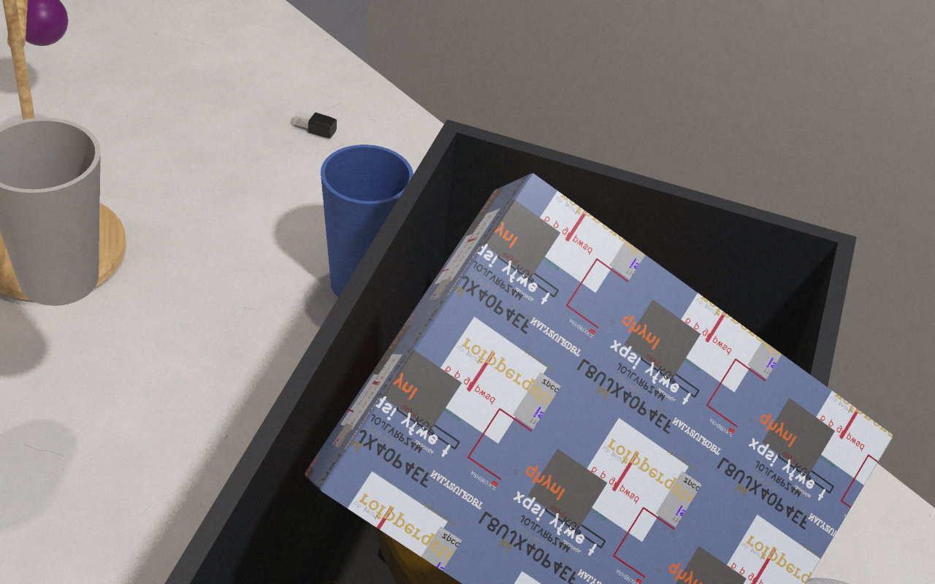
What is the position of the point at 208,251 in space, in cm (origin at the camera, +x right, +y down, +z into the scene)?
(-20.4, -3.2, 104.6)

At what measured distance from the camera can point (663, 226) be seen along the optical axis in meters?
0.821

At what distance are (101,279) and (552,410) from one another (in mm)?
540

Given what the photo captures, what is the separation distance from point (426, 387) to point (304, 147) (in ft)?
2.066

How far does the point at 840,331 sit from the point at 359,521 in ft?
2.337

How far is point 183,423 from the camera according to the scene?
921mm

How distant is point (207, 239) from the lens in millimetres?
1056

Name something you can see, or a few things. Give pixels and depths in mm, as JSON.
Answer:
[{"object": "cup", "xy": [54, 216], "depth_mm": 757}, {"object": "ball", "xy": [45, 22], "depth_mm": 1050}]

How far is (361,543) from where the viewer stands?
86.1cm

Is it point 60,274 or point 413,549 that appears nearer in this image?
point 413,549

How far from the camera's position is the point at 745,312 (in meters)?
0.844

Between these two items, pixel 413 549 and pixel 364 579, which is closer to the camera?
pixel 413 549

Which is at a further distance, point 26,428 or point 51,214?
point 26,428

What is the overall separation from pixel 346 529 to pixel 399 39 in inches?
41.57

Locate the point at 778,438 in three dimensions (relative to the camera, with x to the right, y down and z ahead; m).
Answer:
(0.138, 0.065, 0.590)

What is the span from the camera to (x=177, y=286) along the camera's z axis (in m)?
1.016

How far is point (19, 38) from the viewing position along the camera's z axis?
2.920 feet

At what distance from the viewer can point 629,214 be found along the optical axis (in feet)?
2.704
